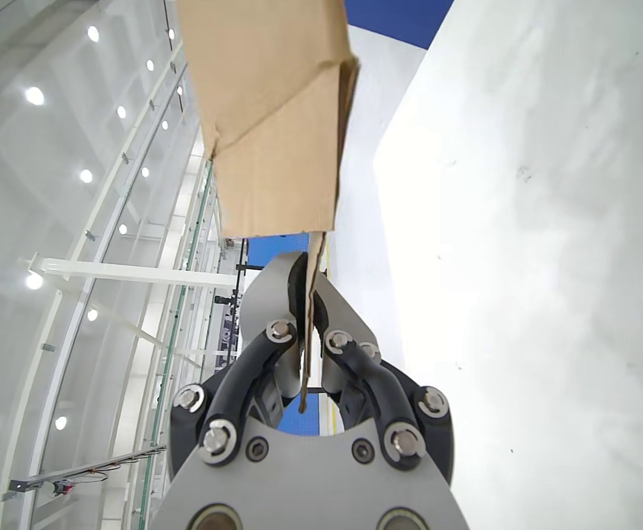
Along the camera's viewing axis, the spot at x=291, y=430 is 2.395 metres out.
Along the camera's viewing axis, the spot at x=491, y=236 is 0.341 metres out.
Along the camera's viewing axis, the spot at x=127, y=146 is 4.458 metres out.
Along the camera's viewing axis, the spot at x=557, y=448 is 0.222 metres out.
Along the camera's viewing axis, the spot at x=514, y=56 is 0.325 metres out.
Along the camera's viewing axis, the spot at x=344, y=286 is 2.624 metres out.
